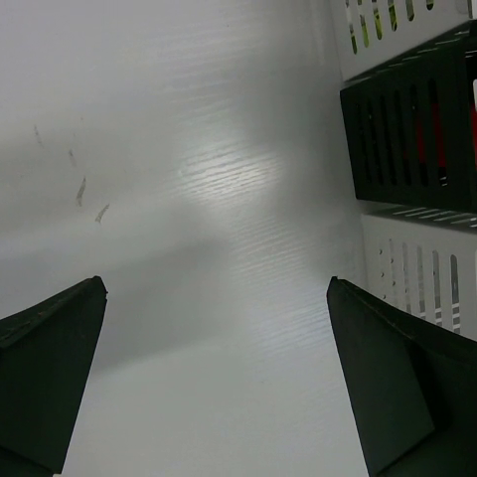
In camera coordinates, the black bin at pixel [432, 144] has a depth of 18.5 cm.
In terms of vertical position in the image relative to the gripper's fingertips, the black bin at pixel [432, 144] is further up.
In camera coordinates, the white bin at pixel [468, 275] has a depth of 18.2 cm.
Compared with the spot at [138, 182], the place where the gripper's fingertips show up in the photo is lower.
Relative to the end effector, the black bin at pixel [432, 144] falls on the right.
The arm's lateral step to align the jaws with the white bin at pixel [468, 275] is 11.9 cm right.
